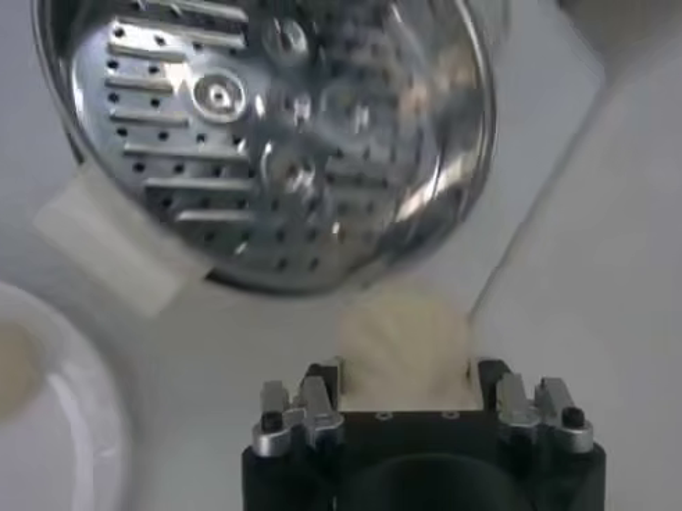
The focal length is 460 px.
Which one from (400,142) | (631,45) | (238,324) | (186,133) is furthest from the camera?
(631,45)

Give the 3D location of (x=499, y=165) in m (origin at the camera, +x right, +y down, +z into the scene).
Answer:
(0.222, -0.125, 0.622)

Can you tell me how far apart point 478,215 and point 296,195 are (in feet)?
1.064

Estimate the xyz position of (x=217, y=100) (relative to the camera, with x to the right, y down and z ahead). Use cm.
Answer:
(-8.8, -11.2, 34.2)

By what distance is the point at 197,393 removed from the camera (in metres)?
0.449

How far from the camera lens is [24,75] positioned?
439mm

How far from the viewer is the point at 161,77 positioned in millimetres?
331

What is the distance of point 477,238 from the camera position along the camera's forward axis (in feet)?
1.942

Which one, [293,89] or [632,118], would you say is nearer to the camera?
[293,89]

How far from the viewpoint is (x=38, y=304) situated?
1.298ft

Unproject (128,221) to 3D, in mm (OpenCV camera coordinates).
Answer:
(-115, -18, 261)

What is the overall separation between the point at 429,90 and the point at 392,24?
6.6cm

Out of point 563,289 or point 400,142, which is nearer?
point 400,142

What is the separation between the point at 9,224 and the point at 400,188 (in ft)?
1.098

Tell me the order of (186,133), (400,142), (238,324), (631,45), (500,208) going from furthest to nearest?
(631,45), (500,208), (238,324), (400,142), (186,133)

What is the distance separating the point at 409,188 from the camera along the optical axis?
1.252 ft

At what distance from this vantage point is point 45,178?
0.431 m

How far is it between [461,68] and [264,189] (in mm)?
191

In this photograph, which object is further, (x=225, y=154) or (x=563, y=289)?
(x=563, y=289)

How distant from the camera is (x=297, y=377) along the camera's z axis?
483mm

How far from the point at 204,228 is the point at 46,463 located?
0.245m

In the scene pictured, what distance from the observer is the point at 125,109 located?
12.59 inches

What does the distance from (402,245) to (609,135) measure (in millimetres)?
487
